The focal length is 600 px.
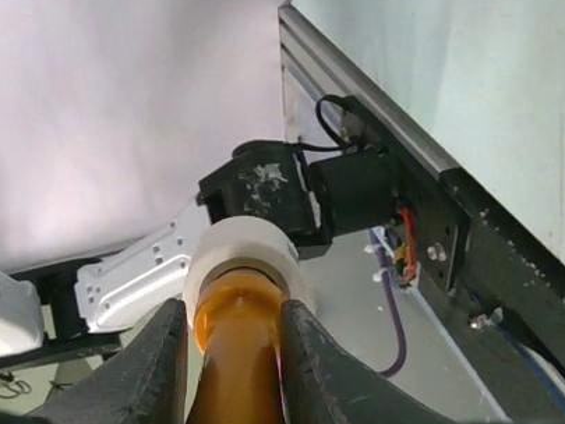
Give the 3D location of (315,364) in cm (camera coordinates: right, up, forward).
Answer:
(0.5, -2.5, 9.8)

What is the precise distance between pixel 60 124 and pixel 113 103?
68mm

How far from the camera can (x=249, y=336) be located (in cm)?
13.7

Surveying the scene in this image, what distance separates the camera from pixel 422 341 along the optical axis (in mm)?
515

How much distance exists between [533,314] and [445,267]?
0.08 metres

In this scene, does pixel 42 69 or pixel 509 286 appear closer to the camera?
pixel 509 286

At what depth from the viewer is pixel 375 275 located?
1.849 ft

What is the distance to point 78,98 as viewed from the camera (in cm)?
69.1

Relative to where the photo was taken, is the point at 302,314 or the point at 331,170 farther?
the point at 331,170

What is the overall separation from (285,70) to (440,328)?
39.2 centimetres

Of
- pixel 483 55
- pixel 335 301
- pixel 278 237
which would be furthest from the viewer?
pixel 335 301

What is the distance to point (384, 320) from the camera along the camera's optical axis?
0.60m

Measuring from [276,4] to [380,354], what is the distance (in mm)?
410

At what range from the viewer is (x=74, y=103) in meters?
0.69

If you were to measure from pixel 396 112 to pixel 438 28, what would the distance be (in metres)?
0.10

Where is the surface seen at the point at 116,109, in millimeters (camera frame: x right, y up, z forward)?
(-200, 123, 714)

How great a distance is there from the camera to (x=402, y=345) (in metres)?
0.56

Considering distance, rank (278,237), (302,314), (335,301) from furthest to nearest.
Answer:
1. (335,301)
2. (278,237)
3. (302,314)

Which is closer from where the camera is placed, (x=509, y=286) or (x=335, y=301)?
(x=509, y=286)

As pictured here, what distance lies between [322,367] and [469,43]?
12.06 inches

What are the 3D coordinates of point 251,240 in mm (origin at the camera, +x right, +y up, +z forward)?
(-9, -9, 179)

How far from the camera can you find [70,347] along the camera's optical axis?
1.789 ft

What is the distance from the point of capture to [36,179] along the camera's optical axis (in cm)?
73.2
